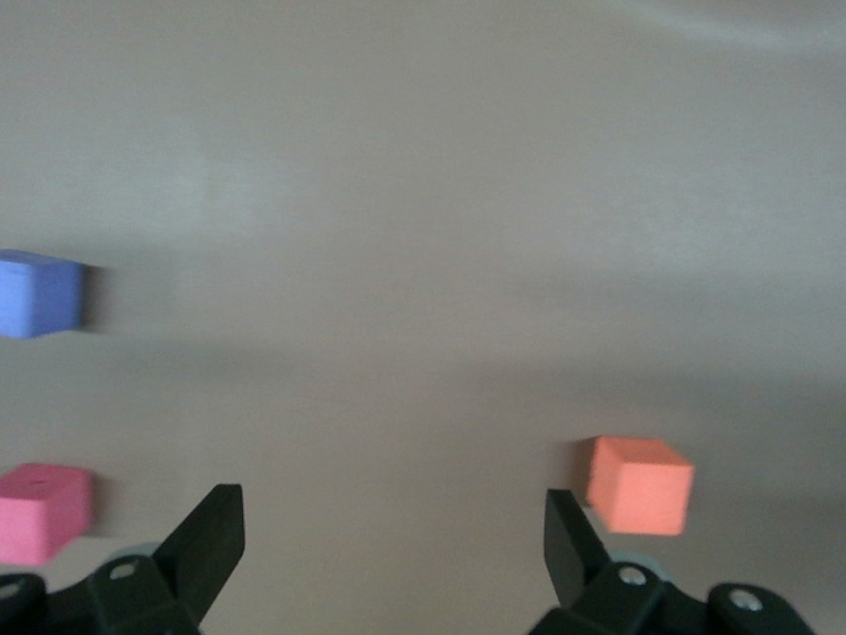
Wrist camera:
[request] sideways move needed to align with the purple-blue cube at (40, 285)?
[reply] Should be 29.5 centimetres left.
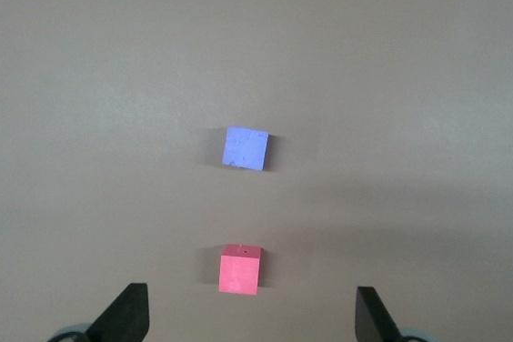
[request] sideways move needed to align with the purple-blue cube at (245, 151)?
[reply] Should be 3.5 centimetres left.
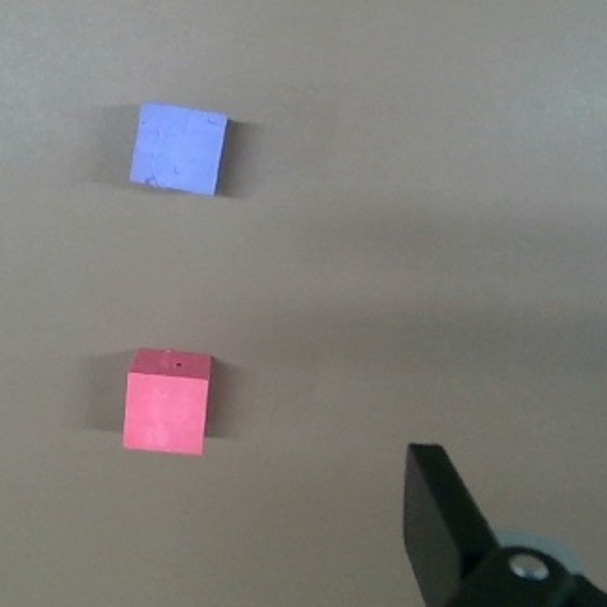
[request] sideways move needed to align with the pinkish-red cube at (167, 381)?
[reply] Should be 4.2 centimetres left.
